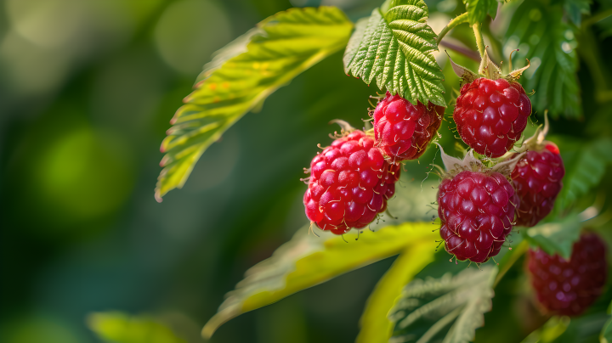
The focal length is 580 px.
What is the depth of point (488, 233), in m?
0.110
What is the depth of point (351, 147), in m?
0.123
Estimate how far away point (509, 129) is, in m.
0.106
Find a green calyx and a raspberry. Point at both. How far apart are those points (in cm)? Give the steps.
Green calyx: at (486, 70), depth ≈ 11.4 cm
Raspberry: at (348, 184), depth ≈ 12.1 cm
Gap across the image ≈ 3.5 cm
Depth gap = 12.1 − 11.4 = 0.7 cm
Straight-line distance = √(gap across the image² + depth gap²) = √(3.5² + 0.7²) = 3.6 cm
